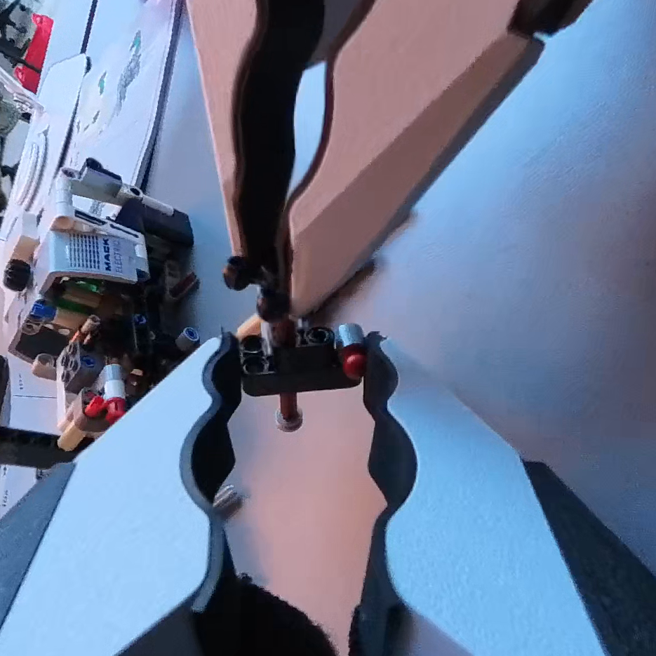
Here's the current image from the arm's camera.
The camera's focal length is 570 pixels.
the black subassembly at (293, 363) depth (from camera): 13.7 centimetres.
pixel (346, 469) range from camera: 16.5 centimetres.
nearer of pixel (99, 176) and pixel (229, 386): Pixel (229, 386).
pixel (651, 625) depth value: 6.6 centimetres.
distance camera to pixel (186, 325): 26.4 centimetres.
